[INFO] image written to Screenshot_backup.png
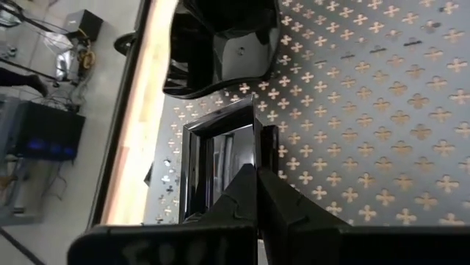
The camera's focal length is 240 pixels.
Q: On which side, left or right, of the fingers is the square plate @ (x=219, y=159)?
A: Left.
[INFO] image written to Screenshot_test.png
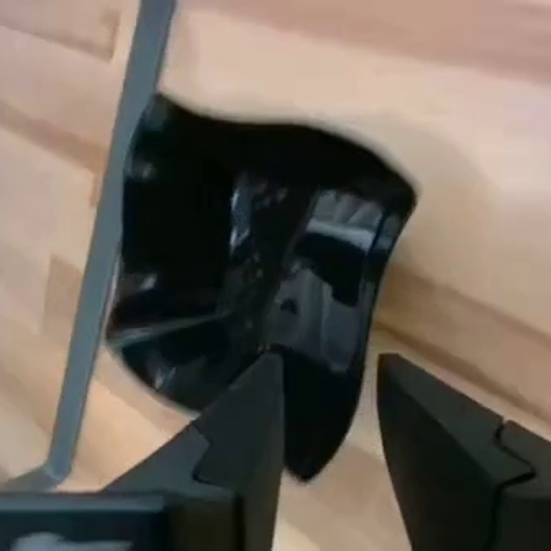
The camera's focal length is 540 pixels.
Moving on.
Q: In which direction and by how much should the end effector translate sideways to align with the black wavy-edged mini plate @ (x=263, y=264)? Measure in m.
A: 0.019 m to the left.
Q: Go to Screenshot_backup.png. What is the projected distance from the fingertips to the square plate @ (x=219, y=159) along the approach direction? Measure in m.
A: 0.043 m.
